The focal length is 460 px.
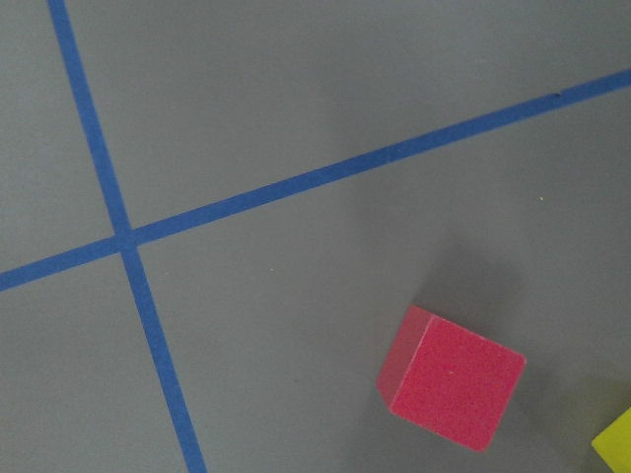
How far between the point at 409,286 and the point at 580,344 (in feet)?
0.34

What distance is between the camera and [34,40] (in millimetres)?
269

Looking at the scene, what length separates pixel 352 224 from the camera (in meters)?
0.27

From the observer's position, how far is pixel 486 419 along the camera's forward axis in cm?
21.4

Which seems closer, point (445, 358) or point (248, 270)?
point (445, 358)

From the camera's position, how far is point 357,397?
0.26 m

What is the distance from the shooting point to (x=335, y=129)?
268 millimetres

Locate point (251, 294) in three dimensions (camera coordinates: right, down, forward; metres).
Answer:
(-0.037, 0.032, 0.264)

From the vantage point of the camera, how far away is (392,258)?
0.872 feet

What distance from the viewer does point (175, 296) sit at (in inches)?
10.39

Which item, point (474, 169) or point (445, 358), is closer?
point (445, 358)

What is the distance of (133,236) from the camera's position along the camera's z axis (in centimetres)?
26.5

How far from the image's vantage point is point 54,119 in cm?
26.7

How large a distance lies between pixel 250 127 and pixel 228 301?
102mm

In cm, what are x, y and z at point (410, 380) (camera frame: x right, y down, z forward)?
(4.5, 6.7, 21.4)

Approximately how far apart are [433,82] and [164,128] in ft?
0.53

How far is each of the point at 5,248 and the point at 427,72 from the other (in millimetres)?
267

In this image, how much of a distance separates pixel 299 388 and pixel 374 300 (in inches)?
2.62

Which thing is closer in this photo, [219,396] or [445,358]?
[445,358]

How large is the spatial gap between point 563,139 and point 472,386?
0.515 ft

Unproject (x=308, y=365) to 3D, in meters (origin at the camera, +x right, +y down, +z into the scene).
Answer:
(-0.004, 0.073, 0.263)
